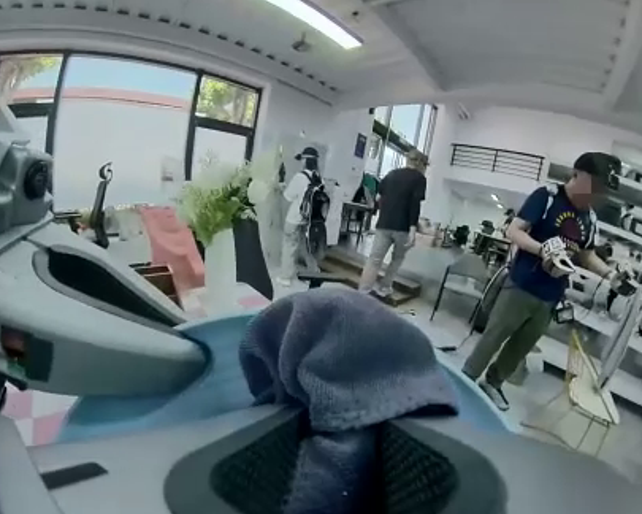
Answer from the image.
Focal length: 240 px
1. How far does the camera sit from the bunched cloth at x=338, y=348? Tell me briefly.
Looking through the camera, the bunched cloth at x=338, y=348 is about 3.3 in away.
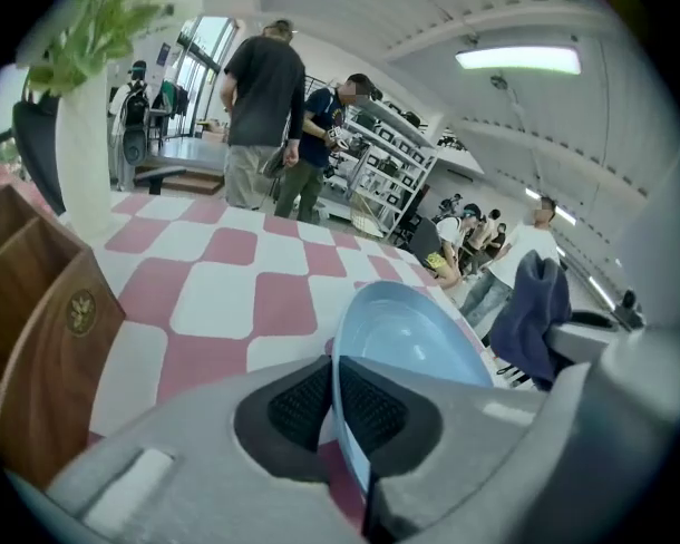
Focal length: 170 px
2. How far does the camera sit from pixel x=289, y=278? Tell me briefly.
Looking through the camera, pixel x=289, y=278 is about 8.1 in away.
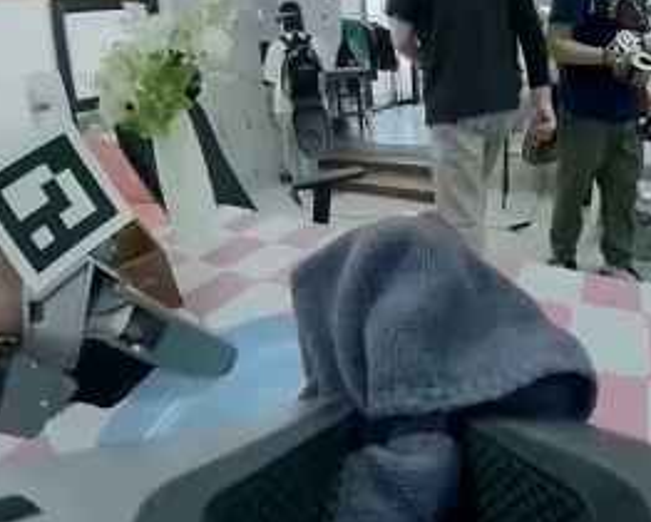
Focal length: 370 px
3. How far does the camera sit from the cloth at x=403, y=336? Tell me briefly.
Looking through the camera, the cloth at x=403, y=336 is about 3.4 in away.
